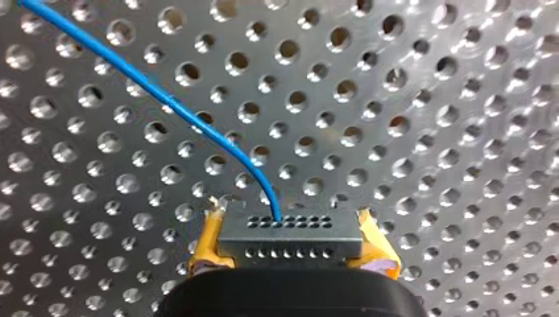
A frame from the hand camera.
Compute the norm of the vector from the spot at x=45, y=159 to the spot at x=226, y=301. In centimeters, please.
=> Just about 13.3 cm.
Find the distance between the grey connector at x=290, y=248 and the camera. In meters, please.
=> It's about 0.114 m away.
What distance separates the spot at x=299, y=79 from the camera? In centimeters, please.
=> Approximately 15.9 cm.
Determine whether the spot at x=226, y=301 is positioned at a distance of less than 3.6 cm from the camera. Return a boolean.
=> false
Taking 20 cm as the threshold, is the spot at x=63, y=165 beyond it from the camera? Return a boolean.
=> false
